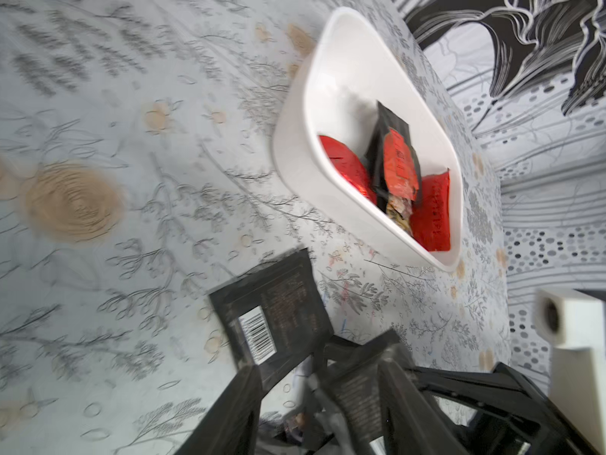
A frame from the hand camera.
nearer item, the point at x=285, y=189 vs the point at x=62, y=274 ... point at x=62, y=274
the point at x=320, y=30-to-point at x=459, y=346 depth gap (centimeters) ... 9.9
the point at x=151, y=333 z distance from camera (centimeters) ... 15.2
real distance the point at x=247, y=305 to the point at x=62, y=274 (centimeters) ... 10.1
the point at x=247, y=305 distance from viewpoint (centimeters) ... 18.6
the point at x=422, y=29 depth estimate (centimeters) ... 45.7
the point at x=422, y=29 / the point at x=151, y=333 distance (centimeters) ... 58.5
